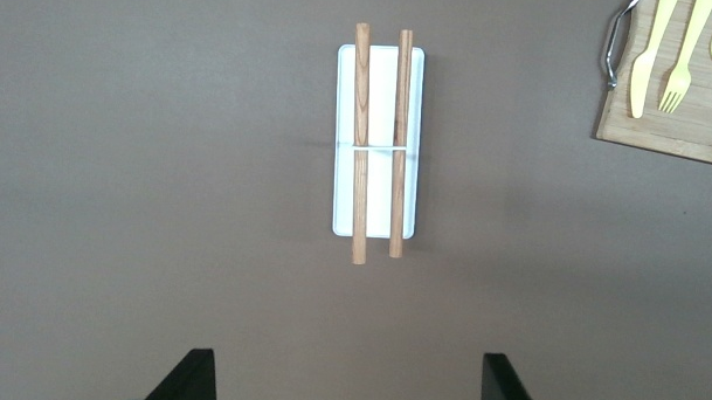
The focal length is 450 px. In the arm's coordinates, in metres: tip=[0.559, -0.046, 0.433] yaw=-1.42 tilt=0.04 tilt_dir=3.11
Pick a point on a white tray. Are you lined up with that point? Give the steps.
White tray: pixel (382, 56)
Where the gripper would land: (372, 215)
Offset right in the image ≈ 0.017 m
Offset up in the image ≈ 0.189 m
Image right, in the arm's axes = (cos(yaw), sin(yaw)) = (cos(-1.42), sin(-1.42)) = (0.150, -0.989)
Image up, in the arm's axes = (-sin(yaw), cos(yaw)) = (0.989, 0.150)
Move = offset right × image right + offset up × image up = 0.017 × (0.150, -0.989) + 0.189 × (0.989, 0.150) = (0.189, 0.012) m
New position = tip + move = (0.559, -0.046) + (0.189, 0.012) = (0.748, -0.034) m
Length of the move = √(0.189² + 0.012²) = 0.189 m
Lined up (within 0.02 m)? 0.189 ≥ 0.02, so no
